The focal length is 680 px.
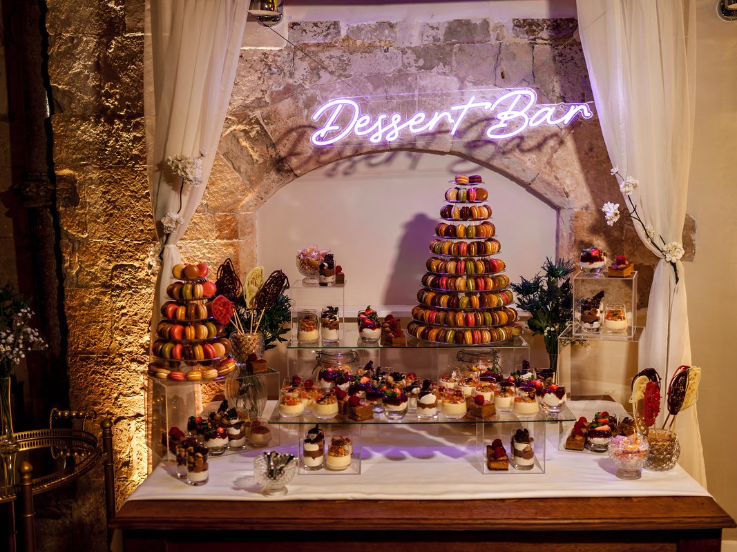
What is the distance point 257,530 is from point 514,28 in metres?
3.41

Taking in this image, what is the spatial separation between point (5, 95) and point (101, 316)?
1687 mm

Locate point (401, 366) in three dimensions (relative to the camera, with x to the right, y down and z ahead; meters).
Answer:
(0.24, 0.65, 4.89)

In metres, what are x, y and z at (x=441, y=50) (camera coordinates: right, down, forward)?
(0.48, -1.49, 4.50)

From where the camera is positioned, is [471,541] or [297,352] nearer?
[471,541]

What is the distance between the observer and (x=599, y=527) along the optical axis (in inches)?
125

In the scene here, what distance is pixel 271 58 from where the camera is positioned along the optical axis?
14.9 feet

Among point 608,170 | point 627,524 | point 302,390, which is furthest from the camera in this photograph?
point 608,170

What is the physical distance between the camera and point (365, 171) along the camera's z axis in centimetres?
479

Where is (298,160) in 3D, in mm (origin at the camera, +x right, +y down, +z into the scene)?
(-470, -781, 4632)

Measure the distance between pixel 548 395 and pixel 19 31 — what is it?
13.8ft

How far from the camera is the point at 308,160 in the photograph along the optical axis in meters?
4.64

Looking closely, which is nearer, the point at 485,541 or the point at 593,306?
the point at 485,541

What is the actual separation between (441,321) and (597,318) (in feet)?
3.08

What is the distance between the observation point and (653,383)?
3.63 meters

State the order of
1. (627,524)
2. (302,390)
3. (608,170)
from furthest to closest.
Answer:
(608,170)
(302,390)
(627,524)

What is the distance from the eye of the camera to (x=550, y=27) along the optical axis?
445 centimetres

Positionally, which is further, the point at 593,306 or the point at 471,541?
the point at 593,306

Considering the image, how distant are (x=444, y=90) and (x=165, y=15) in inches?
70.4

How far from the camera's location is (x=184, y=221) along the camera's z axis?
4.15 metres

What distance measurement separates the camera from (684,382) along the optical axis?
363 centimetres

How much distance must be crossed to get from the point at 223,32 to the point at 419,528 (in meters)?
2.98

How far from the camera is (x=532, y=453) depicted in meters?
3.60
